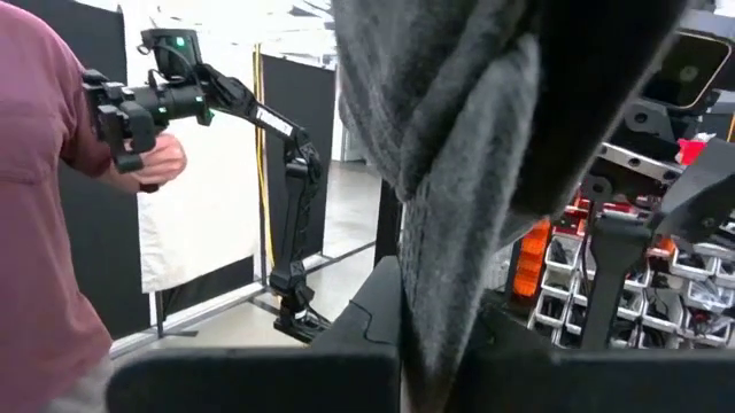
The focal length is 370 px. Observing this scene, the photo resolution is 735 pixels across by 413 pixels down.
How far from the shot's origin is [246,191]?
262.2 centimetres

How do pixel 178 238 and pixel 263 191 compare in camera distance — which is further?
pixel 263 191

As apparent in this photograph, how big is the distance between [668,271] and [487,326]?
2344 millimetres

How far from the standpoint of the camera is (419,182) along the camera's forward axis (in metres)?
0.070

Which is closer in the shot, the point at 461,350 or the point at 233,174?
the point at 461,350

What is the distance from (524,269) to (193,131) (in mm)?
2424

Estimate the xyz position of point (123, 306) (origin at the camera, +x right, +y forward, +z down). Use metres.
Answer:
(-1.374, 2.049, 0.550)

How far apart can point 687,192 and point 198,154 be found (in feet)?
7.862

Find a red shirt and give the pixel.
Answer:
(46, 207)

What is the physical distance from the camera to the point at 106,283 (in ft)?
6.419

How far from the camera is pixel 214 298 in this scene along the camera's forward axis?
256.0 cm

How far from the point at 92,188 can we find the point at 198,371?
2.258m

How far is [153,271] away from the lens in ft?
6.989

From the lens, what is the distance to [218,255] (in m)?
2.518

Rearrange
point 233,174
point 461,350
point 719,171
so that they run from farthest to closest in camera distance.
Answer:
point 233,174, point 719,171, point 461,350

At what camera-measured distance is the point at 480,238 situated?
0.057m

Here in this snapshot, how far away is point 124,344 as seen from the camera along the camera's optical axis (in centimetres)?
203.4

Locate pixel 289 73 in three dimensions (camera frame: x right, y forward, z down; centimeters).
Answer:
(-58.6, 274.2, -100.5)
